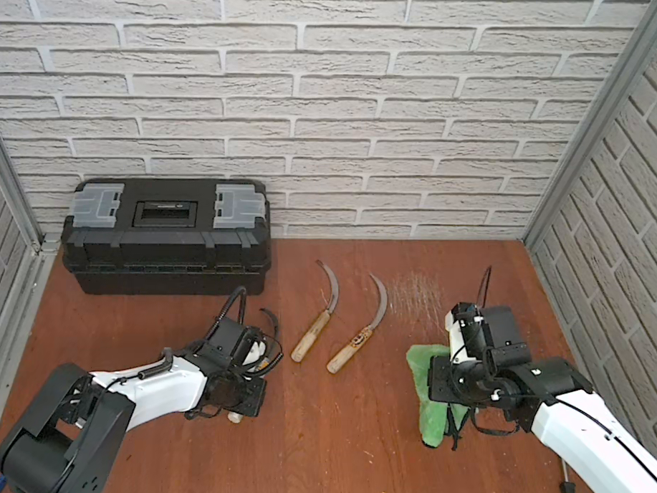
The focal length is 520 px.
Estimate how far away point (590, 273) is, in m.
1.053
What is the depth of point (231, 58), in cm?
93.7
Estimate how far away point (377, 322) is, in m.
1.073
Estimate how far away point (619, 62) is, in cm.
93.3
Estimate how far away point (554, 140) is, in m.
1.076
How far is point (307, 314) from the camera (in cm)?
109.0
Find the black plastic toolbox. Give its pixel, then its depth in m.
(168, 236), 0.998 m
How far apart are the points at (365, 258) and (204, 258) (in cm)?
40.0
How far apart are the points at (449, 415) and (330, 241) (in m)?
0.542
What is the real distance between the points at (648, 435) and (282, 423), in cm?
63.2
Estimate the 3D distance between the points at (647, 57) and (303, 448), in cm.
89.7
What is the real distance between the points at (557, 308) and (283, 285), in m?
0.620
